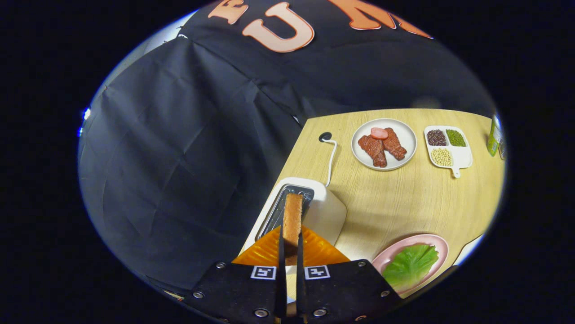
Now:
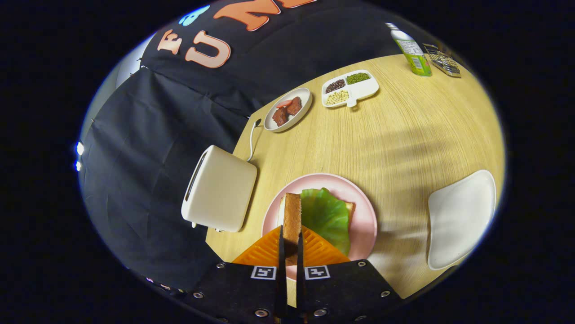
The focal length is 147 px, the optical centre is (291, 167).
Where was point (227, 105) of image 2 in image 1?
[274, 99]
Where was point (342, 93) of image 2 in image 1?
[446, 153]
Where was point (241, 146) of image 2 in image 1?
[303, 160]
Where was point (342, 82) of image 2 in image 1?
[442, 136]
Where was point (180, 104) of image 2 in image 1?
[217, 83]
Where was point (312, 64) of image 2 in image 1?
[401, 90]
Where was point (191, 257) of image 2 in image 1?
[197, 259]
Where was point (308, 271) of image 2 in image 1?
on the gripper
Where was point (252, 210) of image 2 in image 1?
hidden
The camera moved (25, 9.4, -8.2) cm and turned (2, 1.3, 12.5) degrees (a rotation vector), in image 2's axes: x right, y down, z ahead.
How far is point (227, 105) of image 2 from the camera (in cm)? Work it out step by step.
Match in image 1: (274, 99)
Lens distortion: too large to triangulate
Estimated depth ≈ 92.3 cm
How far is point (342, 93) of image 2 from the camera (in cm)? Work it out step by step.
Match in image 1: (446, 153)
Lens distortion: too large to triangulate
Estimated depth ≈ 30.8 cm
